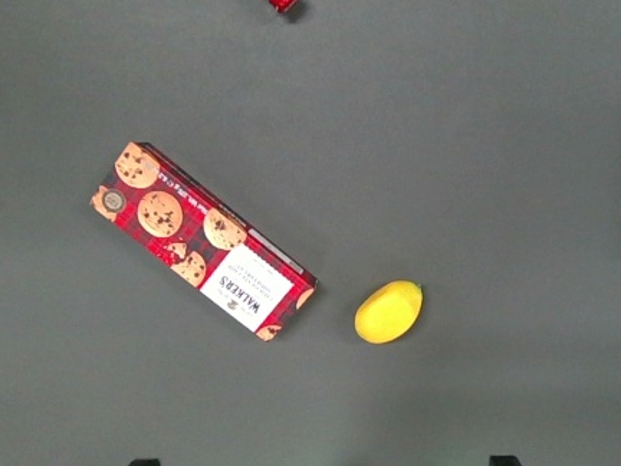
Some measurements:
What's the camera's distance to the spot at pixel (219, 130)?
60.6 cm
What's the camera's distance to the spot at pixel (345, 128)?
59.2 cm
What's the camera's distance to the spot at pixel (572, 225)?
58.3 cm
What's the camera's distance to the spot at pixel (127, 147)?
57.7 cm
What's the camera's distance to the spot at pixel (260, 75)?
59.1 cm
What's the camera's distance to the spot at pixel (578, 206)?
57.9 cm
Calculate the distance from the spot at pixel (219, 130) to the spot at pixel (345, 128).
13.3 cm
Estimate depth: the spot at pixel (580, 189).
57.6 cm
